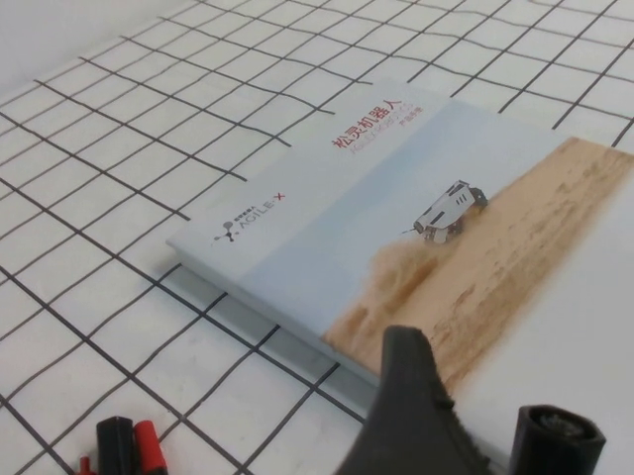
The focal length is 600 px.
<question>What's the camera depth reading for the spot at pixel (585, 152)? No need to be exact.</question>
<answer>14 inches</answer>
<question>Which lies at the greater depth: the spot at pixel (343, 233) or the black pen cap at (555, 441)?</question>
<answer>the spot at pixel (343, 233)</answer>
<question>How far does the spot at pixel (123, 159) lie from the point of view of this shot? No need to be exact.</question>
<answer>17 inches</answer>
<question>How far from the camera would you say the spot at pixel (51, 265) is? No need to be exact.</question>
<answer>14 inches</answer>
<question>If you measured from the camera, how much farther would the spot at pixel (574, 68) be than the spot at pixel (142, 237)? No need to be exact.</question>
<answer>3 inches</answer>
